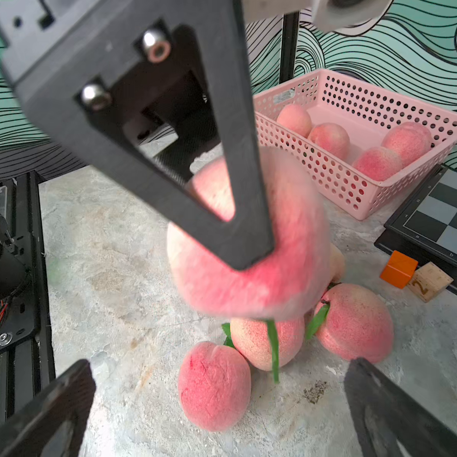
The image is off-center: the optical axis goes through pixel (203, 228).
- Vector, fingertips to the peach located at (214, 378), camera axes x right, y down, z forward, millimeters.
= [-1, 74, 130]
